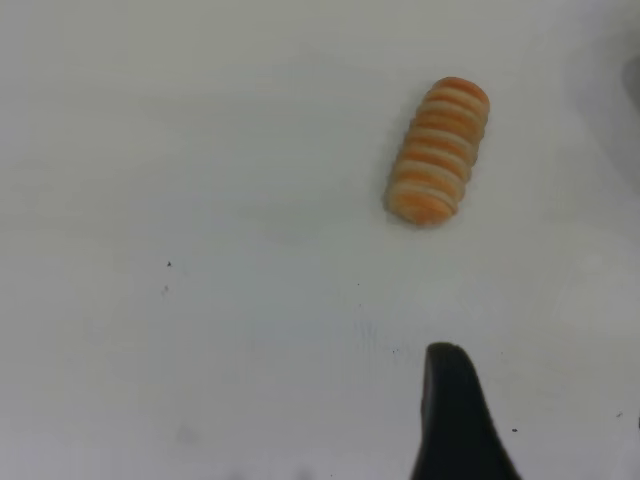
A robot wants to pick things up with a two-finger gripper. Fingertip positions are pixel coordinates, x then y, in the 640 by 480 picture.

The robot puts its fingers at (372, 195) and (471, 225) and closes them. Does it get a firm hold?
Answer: No

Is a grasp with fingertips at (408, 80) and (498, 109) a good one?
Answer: No

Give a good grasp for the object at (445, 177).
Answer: [[391, 138], [482, 173]]

